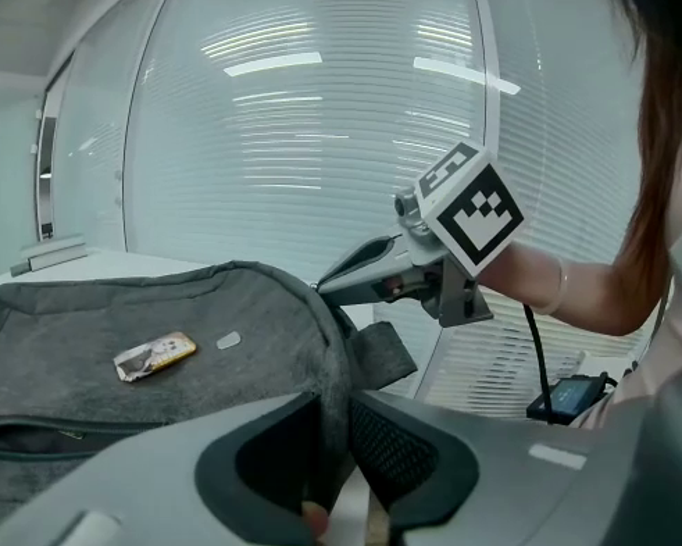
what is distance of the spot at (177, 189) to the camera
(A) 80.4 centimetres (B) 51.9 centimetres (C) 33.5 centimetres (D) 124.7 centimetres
B

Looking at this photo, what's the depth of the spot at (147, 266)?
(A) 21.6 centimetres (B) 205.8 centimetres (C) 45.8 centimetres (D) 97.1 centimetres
C

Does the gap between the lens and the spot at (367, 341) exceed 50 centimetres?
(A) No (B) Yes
A

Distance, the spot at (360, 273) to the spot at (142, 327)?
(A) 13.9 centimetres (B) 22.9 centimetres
B

